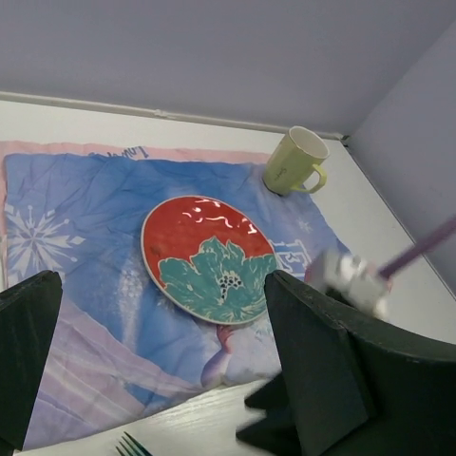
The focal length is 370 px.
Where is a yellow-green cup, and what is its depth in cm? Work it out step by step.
Location: (300, 152)
Opposite edges: (285, 194), (315, 134)
Size in pixels = √((315 - 285)² + (194 - 134)²) = 67 px
True size ≈ 12.0 cm
Distance = focal length × true size / size in pixels = 370 × 12.0 / 67 = 66.3 cm
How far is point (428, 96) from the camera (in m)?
0.81
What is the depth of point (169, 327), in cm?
45.9
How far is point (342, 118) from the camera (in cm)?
92.6
